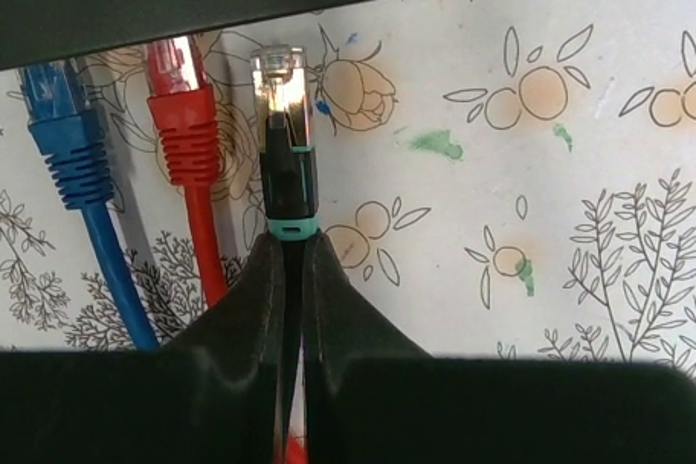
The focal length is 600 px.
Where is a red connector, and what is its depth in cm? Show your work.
Pixel: (182, 101)
Endpoints: (169, 177), (219, 163)
Apparent size = √((219 − 169)² + (177 − 163)²) = 52 px
Real size ≈ 1.2 cm
Distance = focal length × real size / apparent size = 600 × 1.2 / 52 = 13.8 cm
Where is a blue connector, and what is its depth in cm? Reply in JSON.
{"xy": [66, 128], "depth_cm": 13.4}
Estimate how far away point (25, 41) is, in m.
0.121
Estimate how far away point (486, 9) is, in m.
0.137
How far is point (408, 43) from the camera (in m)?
0.141
